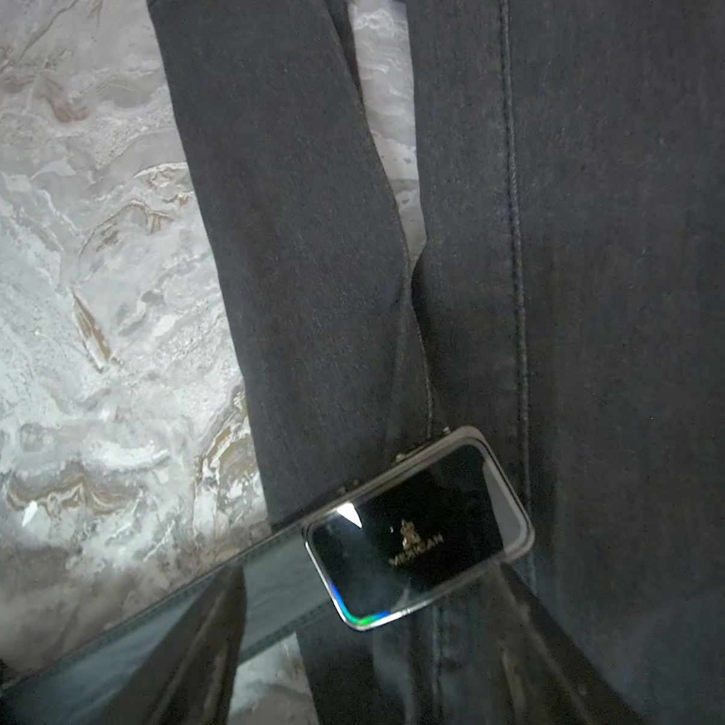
- What's the span of the buckle seen at (x=412, y=537) along its longest direction?
1: 3 inches
2: 8 inches
3: 5 inches
- 1: 3 inches
